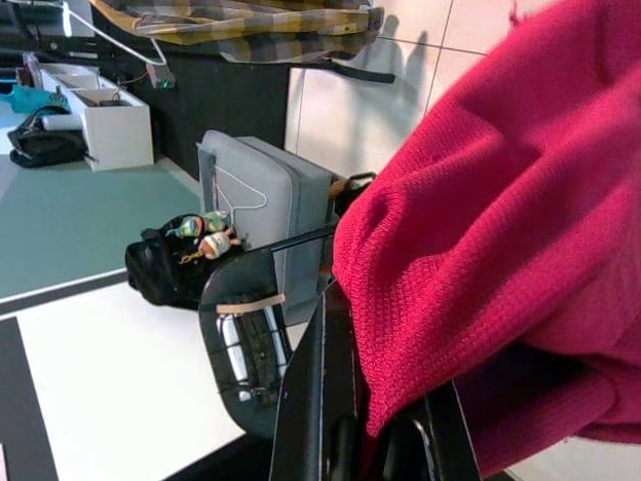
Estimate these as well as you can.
depth to the spot at (x=597, y=262):
6.7 cm
real distance the spot at (x=597, y=262) to the spot at (x=569, y=338):
1.7 cm
the spot at (x=363, y=263) distance from viewpoint:
7.2 cm
the spot at (x=570, y=413) observed depth:
8.7 cm
the spot at (x=574, y=107) depth:
9.6 cm
measured depth of the spot at (x=569, y=338):
7.5 cm
